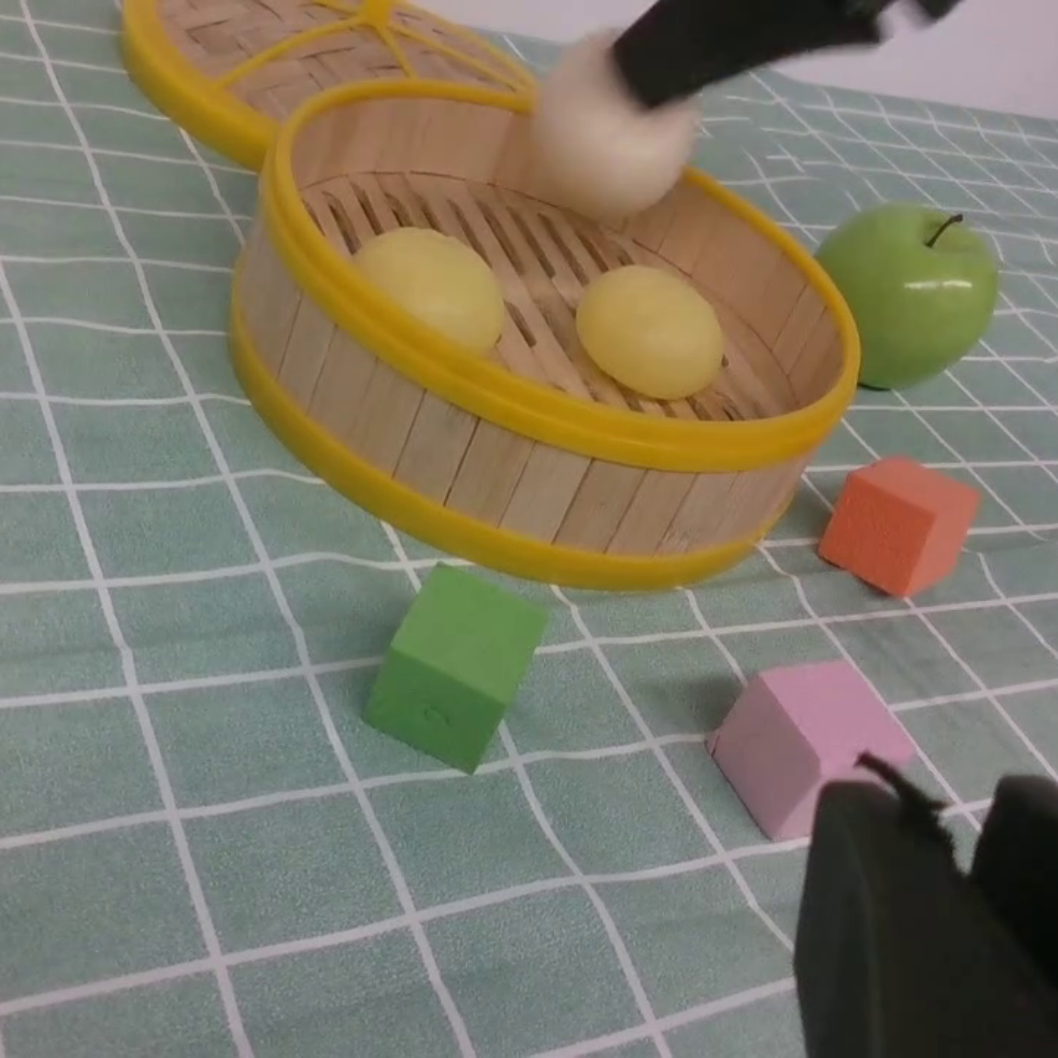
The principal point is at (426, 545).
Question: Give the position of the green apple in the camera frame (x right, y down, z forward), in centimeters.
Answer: 19.5, -11.5, 54.0

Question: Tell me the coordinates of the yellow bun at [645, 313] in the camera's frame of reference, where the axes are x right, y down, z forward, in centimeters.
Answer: 7.7, -8.1, 46.3

